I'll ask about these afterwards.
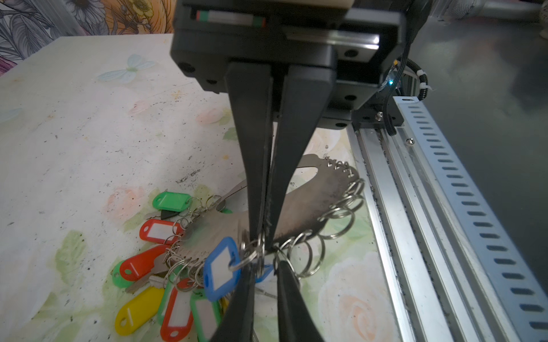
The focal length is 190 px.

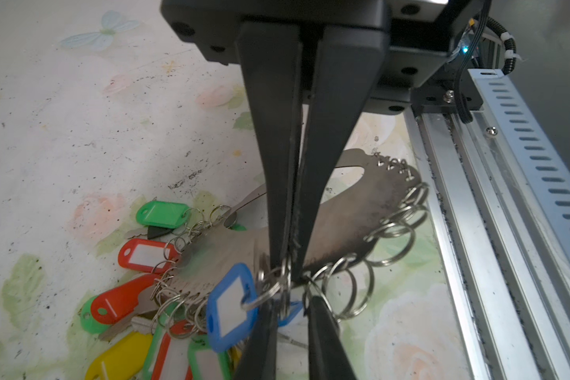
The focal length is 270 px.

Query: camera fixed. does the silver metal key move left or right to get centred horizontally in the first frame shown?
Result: Right
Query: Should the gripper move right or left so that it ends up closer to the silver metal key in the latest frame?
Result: Left
